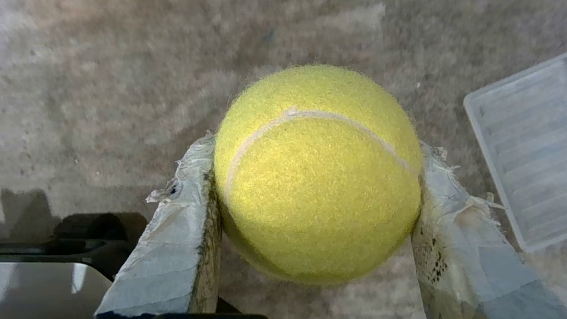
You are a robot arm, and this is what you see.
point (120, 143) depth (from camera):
59.7cm
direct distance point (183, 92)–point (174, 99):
2.0cm
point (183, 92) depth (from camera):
58.6cm
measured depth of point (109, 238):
53.9cm
